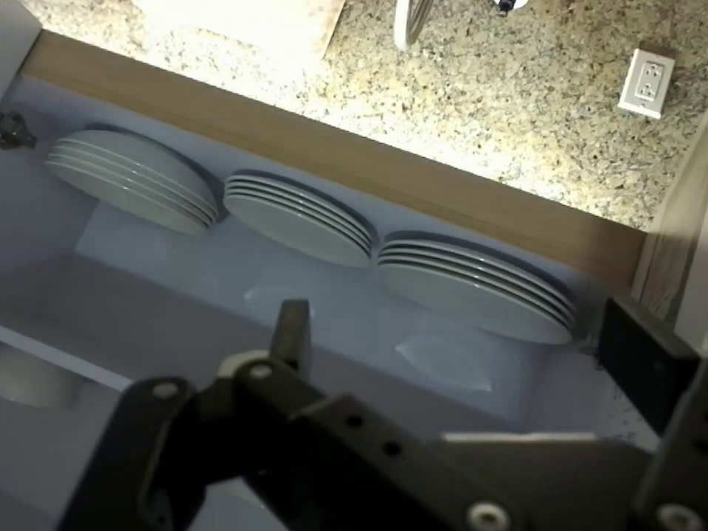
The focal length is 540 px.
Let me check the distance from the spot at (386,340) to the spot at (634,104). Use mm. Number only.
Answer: 578
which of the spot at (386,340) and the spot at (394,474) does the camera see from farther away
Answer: spot at (386,340)
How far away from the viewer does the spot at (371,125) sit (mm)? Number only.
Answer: 937
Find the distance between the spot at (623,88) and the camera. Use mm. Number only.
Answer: 919
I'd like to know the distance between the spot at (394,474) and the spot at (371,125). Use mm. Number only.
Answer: 901
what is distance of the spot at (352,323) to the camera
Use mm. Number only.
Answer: 856
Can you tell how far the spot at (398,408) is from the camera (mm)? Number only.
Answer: 828
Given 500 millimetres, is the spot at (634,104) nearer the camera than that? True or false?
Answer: false
